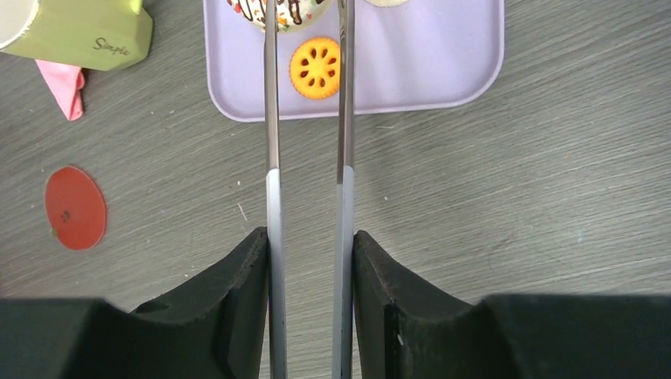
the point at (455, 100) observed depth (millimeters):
265
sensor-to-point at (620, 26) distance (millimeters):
244
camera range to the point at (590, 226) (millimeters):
257
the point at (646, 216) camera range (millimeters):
248
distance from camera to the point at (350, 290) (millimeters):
128
